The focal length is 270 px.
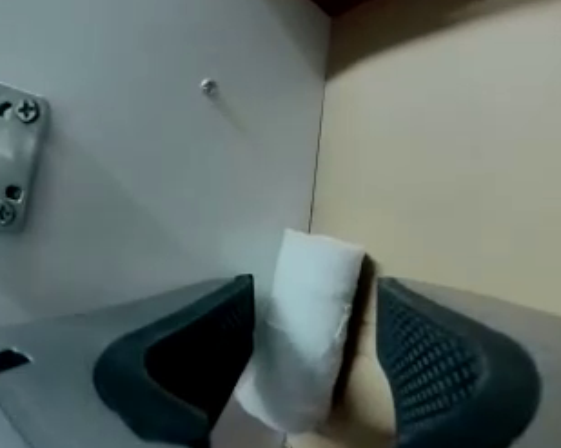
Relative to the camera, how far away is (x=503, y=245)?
0.09m

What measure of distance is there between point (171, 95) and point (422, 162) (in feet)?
0.38

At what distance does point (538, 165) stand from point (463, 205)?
0.04m

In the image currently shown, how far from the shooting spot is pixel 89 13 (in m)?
0.07

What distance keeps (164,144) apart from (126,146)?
0.01 meters

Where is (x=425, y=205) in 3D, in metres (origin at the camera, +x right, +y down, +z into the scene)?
(0.065, -0.006, 0.115)

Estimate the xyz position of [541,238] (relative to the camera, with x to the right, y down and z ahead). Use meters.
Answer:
(0.096, 0.012, 0.079)

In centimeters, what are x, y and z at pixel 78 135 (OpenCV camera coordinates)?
(-7.3, -2.7, 8.4)

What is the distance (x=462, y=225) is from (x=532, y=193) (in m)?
0.03

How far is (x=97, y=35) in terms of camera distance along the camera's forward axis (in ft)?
0.26

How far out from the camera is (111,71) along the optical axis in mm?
93

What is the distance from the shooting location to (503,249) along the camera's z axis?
0.296 ft

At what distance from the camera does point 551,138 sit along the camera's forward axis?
7.5 centimetres

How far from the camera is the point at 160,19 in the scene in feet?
0.31

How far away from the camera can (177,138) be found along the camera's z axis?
0.350ft

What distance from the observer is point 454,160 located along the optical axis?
0.346ft
